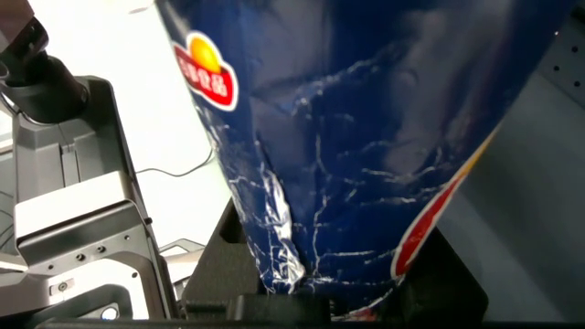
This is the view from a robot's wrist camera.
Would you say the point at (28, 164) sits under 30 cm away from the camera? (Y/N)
N.
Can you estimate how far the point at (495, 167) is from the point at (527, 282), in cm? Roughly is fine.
10
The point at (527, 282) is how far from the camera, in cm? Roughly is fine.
24
